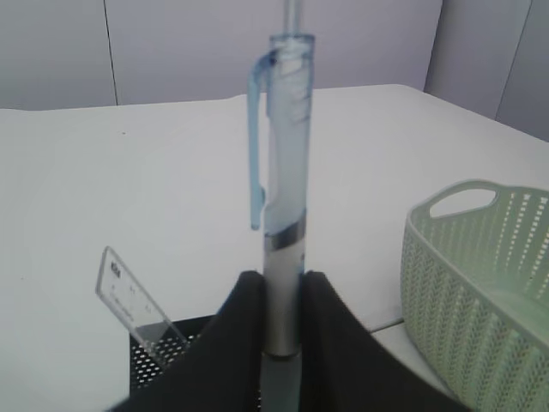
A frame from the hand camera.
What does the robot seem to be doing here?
It seems to be moving a pen to or from a black holder.
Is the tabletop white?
Yes, the tabletop is white.
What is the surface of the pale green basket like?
It is covered with rows of small holes.
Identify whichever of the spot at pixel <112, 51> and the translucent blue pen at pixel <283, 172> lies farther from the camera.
spot at pixel <112, 51>
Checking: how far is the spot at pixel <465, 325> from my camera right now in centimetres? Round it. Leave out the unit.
24
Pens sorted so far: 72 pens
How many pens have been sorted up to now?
72 pens have been sorted so far.
